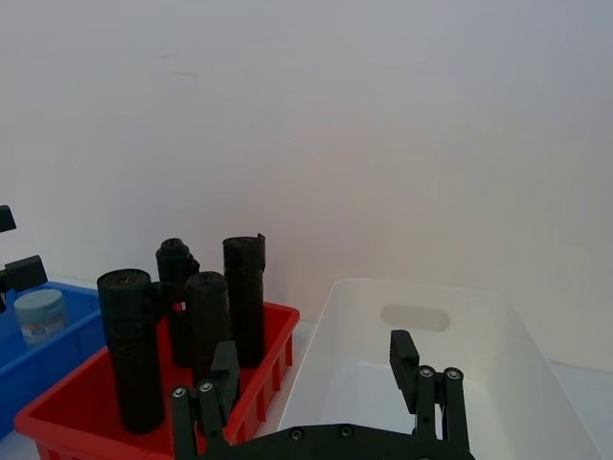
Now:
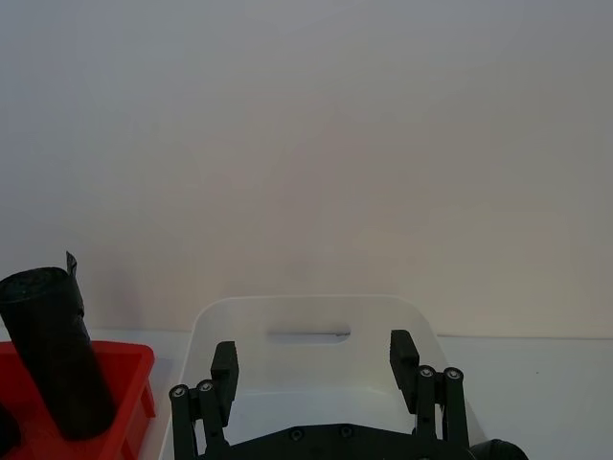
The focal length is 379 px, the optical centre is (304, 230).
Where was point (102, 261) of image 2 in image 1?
[266, 255]
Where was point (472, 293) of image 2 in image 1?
[571, 316]
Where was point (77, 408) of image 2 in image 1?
[246, 339]
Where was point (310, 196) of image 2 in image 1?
[424, 215]
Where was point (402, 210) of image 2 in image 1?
[499, 230]
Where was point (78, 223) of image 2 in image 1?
[257, 225]
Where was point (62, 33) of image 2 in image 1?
[277, 104]
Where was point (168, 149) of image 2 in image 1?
[326, 176]
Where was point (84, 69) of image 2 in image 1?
[285, 124]
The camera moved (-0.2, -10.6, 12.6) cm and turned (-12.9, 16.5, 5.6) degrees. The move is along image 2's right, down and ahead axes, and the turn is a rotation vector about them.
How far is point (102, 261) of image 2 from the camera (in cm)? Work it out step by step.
Same point in image 1: (266, 255)
Lens distortion: small
Without the rotation = (266, 255) rotated by (12.9, -16.5, -5.6) degrees = (146, 177)
Disparity in y = 177 − 261 = -84 px
Pixels from centre = 177 − 230 = -53 px
Depth = (focal length × move down − pixels from centre × move ahead) / disparity = (379 × (-10.6) − (-53) × 12.6) / (-84) = (-4017.4 − (-667.8)) / (-84) = -3349.6 / (-84) = 39.9 cm
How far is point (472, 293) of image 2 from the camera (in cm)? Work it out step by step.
Same point in image 1: (571, 316)
Lens distortion: small
Without the rotation = (571, 316) rotated by (12.9, -16.5, -5.6) degrees = (431, 206)
Disparity in y = 206 − 293 = -87 px
Pixels from centre = 206 − 230 = -24 px
Depth = (focal length × move down − pixels from centre × move ahead) / disparity = (379 × (-10.6) − (-24) × 12.6) / (-87) = (-4017.4 − (-302.4)) / (-87) = -3715 / (-87) = 42.7 cm
